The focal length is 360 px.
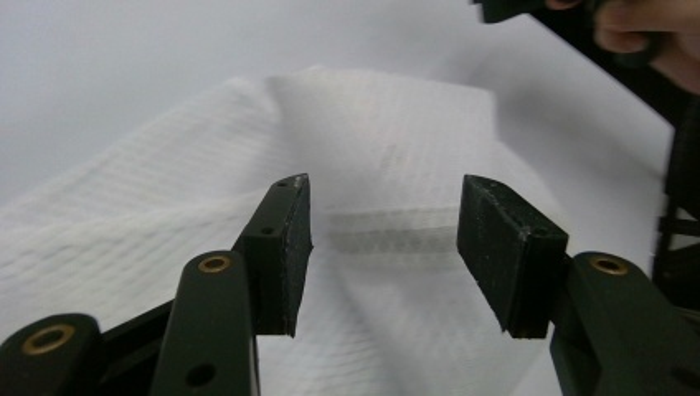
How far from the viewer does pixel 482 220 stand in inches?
3.81

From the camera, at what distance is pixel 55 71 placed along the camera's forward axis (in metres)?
0.199

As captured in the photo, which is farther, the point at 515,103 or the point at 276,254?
the point at 515,103

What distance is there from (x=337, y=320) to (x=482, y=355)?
8.6cm

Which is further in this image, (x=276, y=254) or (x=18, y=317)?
(x=18, y=317)

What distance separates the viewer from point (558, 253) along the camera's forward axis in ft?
0.248

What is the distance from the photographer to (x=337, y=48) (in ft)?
0.922

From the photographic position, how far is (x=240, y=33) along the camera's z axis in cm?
25.4

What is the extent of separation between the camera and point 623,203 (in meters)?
0.307

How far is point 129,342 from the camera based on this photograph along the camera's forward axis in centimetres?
6.7

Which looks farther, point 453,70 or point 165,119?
point 453,70

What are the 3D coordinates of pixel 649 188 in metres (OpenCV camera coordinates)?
(0.277, -0.009, 0.328)

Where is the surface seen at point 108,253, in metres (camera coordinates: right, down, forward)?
(-0.113, 0.026, 0.166)

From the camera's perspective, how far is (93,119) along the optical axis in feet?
0.635

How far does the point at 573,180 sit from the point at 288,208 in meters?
0.293

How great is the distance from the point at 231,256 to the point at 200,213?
0.126 metres

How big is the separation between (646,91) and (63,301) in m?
0.540

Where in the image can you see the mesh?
(388, 141)
